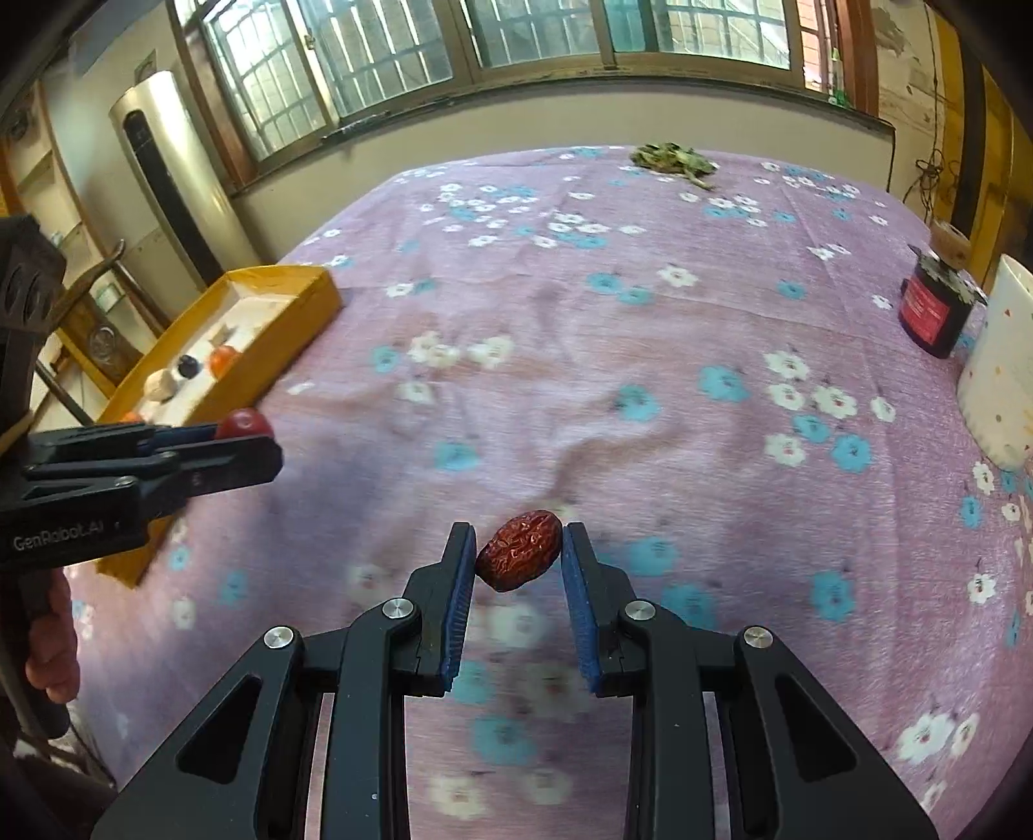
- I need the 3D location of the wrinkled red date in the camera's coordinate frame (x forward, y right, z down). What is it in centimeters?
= 11.4, 0.2, 3.5
